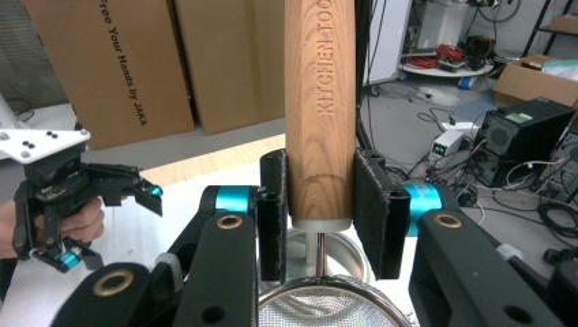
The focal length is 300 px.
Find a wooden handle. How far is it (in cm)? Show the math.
Location: (319, 19)
Endpoints: (286, 116), (353, 116)
Apparent span = 353 - 286 = 67 px
Actual span: about 2.2 cm
Distance from the camera = focal length * actual span / apparent span = 300 * 2.2 / 67 = 9.9 cm
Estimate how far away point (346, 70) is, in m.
0.10
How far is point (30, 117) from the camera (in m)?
2.00
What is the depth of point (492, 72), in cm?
266.3
